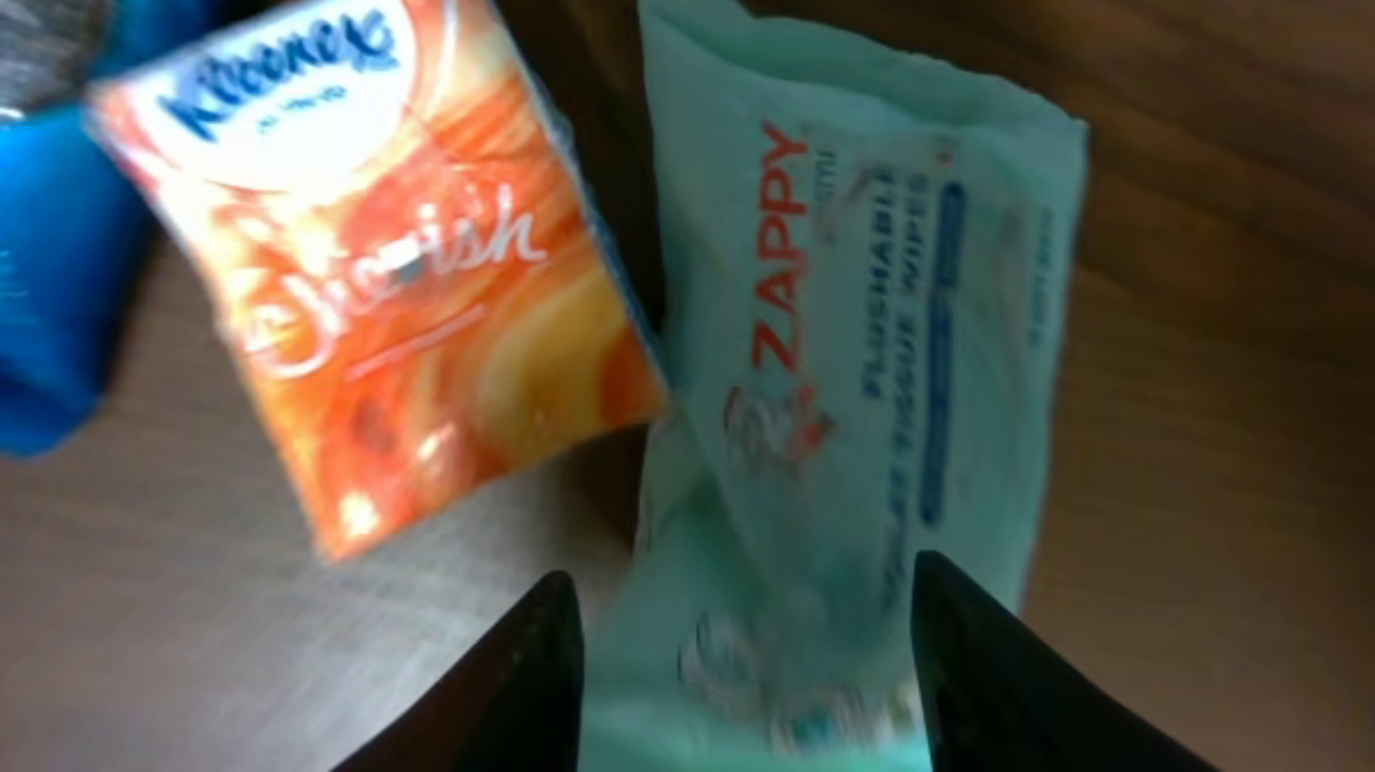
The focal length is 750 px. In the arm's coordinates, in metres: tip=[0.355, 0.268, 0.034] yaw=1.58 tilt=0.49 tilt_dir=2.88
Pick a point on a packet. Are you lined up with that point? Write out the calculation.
Packet: at (338, 143)
Spot straight below the gripper: (717, 611)
Error right in the picture ~ -0.051 m
Error up in the picture ~ 0.062 m
Picture right, in the arm's axes = (cos(yaw), sin(yaw)) = (cos(1.58), sin(1.58)) = (-0.009, 1.000)
Picture up, in the arm's axes = (-sin(yaw), cos(yaw)) = (-1.000, -0.009)
Move = error right * picture right + error up * picture up = -0.051 * (-0.009, 1.000) + 0.062 * (-1.000, -0.009) = (-0.062, -0.052) m
Target = tip + move = (0.355, 0.268) + (-0.062, -0.052) = (0.293, 0.216) m
Distance to move = sqrt((-0.062)**2 + (-0.052)**2) = 0.081 m
Lined up (within 0.02 m)? 0.081 >= 0.02, so no
